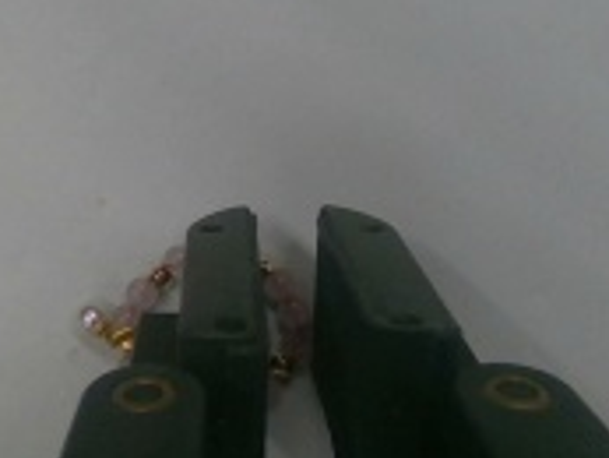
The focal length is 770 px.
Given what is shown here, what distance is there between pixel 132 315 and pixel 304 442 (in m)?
0.031

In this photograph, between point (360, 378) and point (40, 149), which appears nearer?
point (360, 378)

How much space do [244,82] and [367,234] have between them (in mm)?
41

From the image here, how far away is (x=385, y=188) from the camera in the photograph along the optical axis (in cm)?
12.0

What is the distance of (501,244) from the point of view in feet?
0.398

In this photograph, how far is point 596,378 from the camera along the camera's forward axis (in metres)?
0.120

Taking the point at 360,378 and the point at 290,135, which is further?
the point at 290,135

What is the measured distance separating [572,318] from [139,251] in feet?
0.216

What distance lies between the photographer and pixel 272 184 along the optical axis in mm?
117

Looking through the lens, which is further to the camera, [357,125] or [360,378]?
[357,125]

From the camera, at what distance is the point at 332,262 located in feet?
0.282

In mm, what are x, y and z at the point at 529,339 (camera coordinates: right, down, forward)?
(33, 17, 120)

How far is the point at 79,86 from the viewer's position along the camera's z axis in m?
0.115

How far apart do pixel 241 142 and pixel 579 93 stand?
5.4cm

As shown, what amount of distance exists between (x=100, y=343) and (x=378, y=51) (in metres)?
0.062

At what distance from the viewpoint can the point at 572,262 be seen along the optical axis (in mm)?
123

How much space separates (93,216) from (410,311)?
0.187ft

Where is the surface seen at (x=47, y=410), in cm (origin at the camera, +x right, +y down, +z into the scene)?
(-3.7, 2.6, 10.6)

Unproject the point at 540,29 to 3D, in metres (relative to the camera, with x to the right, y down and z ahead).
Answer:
(0.037, -0.032, 0.128)

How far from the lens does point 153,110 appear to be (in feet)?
0.380

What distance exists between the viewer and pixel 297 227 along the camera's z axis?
0.116 metres
